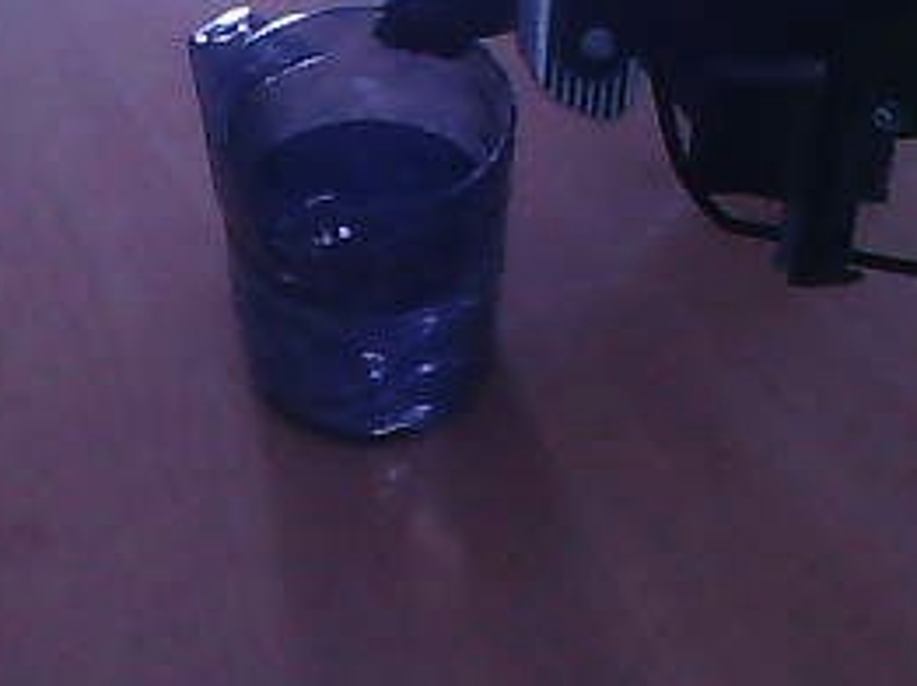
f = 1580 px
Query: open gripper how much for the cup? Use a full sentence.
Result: The real width of the cup is roughly 70 millimeters.
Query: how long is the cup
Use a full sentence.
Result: At full length, the cup measures close to 119 millimeters.
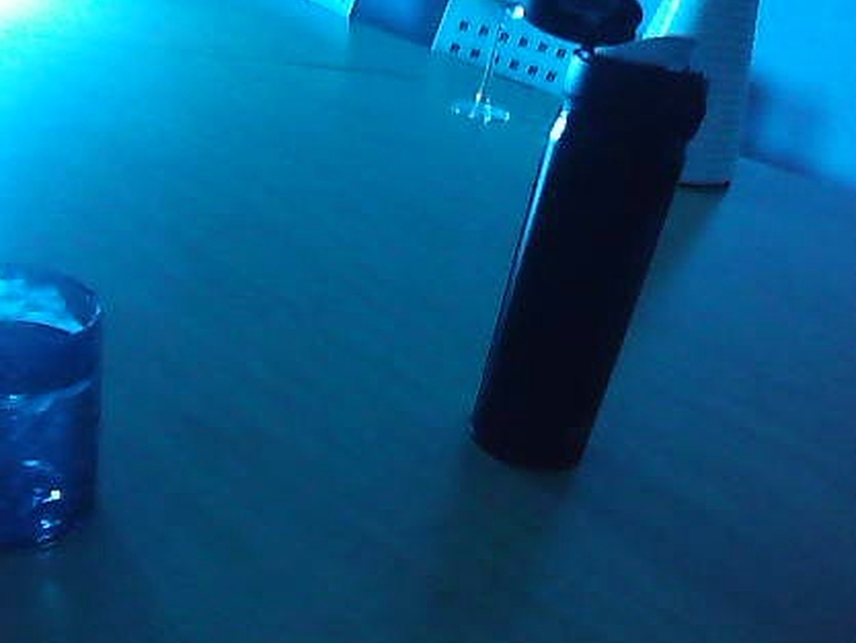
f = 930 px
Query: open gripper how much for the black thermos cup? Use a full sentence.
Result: The real width of the black thermos cup is roughly 61 millimeters.
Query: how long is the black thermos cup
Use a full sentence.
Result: At full length, the black thermos cup measures close to 214 millimeters.
